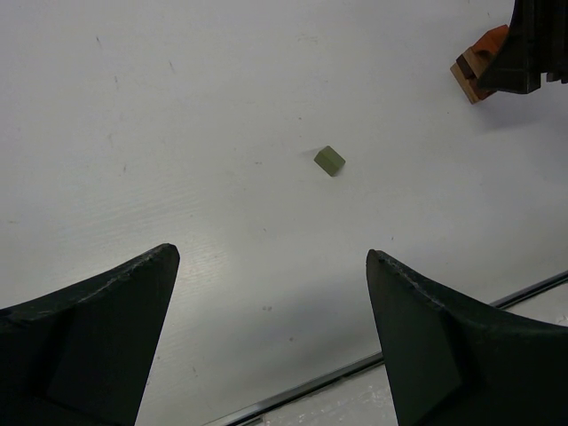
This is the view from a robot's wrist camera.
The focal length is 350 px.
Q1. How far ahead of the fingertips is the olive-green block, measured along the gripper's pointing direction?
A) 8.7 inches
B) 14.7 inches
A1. A

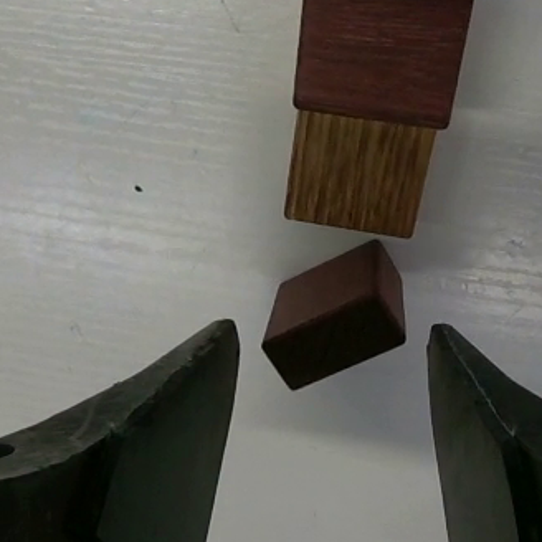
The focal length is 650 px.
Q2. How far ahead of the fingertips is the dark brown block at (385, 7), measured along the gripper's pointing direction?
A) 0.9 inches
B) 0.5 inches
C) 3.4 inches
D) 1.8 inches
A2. A

